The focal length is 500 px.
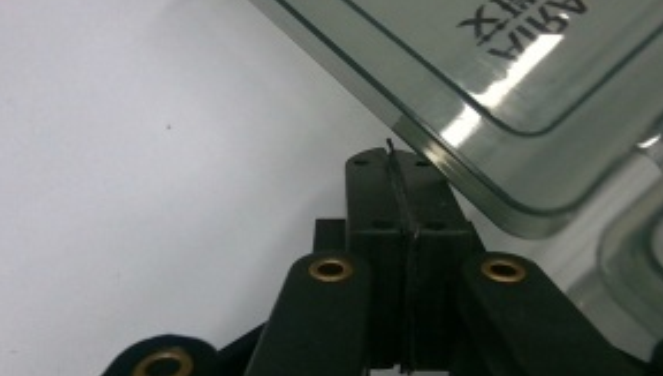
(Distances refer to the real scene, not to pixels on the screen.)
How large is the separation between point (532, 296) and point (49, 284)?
110mm

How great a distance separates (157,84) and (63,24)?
4.3cm

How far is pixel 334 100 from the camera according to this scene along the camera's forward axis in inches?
5.06

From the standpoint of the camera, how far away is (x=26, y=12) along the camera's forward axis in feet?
0.534

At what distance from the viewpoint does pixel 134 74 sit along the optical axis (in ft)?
0.473

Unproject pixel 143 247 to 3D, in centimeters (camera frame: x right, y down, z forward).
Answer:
(-4.5, 1.4, 12.1)

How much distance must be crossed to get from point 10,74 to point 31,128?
0.074 ft

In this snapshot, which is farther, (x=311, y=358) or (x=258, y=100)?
(x=258, y=100)

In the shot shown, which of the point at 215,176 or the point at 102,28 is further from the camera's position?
the point at 102,28

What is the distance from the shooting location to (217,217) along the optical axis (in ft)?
0.396

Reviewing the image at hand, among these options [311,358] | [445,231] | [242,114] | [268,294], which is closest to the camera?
[311,358]

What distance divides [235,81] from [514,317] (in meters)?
0.098

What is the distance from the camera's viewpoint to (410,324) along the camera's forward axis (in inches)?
3.38

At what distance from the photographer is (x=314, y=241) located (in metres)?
0.100

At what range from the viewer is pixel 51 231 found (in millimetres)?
128

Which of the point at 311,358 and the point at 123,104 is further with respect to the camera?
the point at 123,104

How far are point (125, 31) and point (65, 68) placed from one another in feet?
0.066

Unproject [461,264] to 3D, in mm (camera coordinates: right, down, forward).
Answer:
(21, 12, 79)

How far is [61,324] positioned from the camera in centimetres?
11.7

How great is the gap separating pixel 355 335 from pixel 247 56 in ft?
0.320

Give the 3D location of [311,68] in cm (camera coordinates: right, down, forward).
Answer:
(-0.5, -3.1, 13.4)

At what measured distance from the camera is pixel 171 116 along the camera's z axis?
0.136 metres

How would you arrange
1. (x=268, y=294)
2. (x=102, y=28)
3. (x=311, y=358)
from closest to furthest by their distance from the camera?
(x=311, y=358) < (x=268, y=294) < (x=102, y=28)
